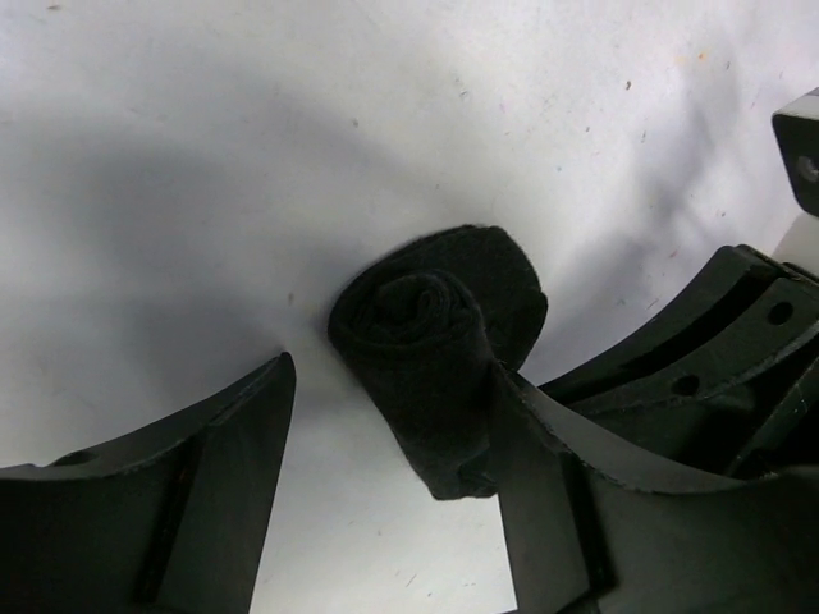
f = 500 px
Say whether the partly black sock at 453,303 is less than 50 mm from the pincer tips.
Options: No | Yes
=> Yes
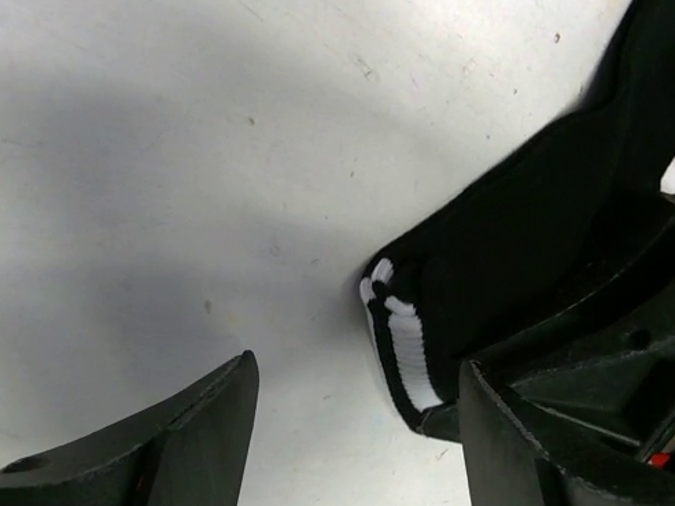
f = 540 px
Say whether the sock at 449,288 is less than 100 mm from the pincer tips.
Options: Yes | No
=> Yes
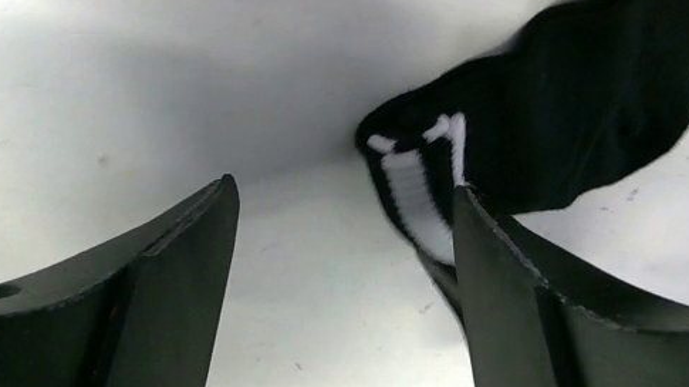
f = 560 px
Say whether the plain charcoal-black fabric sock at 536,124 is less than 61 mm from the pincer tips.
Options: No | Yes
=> No
